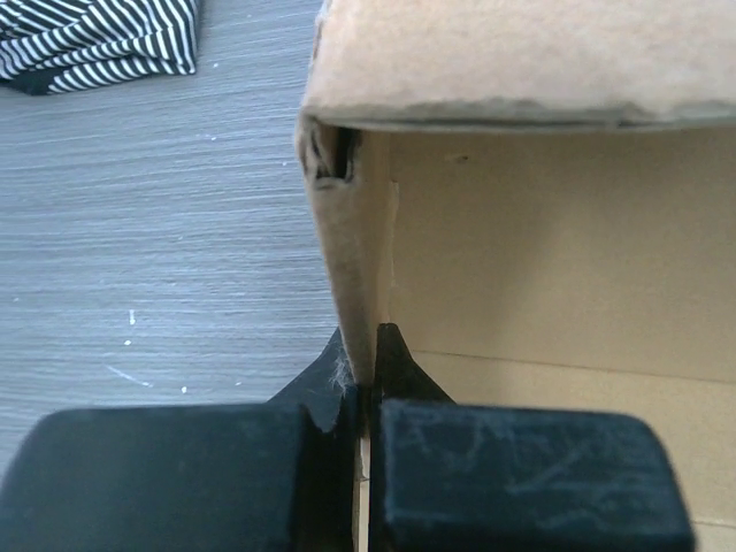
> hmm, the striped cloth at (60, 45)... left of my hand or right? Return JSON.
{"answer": "left"}
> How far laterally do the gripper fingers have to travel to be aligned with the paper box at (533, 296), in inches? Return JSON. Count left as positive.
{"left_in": -3.1}
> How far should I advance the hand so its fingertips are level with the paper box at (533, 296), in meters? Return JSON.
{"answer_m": 0.044}
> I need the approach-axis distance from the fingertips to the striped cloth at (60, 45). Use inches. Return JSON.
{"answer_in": 11.7}
